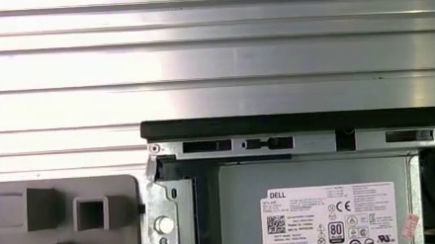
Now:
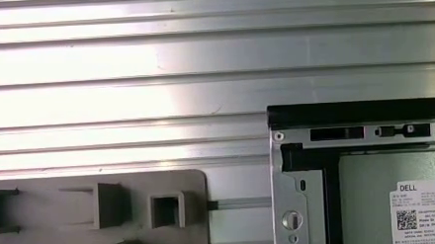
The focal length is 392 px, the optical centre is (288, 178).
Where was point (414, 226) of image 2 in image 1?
[283, 230]
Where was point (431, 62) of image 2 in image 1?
[353, 73]
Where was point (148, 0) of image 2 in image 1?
[84, 13]
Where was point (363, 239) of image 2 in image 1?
[235, 242]
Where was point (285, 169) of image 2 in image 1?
[157, 179]
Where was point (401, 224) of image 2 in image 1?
[271, 229]
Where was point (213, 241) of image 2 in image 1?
[143, 243]
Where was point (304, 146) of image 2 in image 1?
[178, 157]
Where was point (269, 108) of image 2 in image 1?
[143, 123]
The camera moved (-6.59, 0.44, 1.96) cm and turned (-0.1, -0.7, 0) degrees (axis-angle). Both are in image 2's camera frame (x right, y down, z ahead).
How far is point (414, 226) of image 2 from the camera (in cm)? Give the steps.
Same point in image 1: (283, 230)
Lens distortion: small
Corrected for the turn = (283, 230) rotated by (0.1, 0.7, 0) degrees = (288, 229)
Shift in x = 288 - 414 = -126 px
Pixels from centre = 288 - 288 = 0 px
Depth = (focal length × move right - pixels from centre × move ahead) / shift = (392 × (-6.59) - 0 × 1.96) / (-126) = (-2583.28 - 0) / (-126) = -2583.28 / (-126) = 20.5 cm
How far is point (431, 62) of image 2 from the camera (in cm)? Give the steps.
Same point in image 1: (353, 73)
Lens distortion: small
Corrected for the turn = (353, 73) rotated by (0.1, 0.7, 0) degrees = (358, 72)
Shift in x = 358 - 431 = -73 px
Pixels from centre = 358 - 288 = 70 px
Depth = (focal length × move right - pixels from centre × move ahead) / shift = (392 × (-6.59) - 70 × 1.96) / (-73) = (-2583.28 - 137.2) / (-73) = -2720.48 / (-73) = 37.3 cm
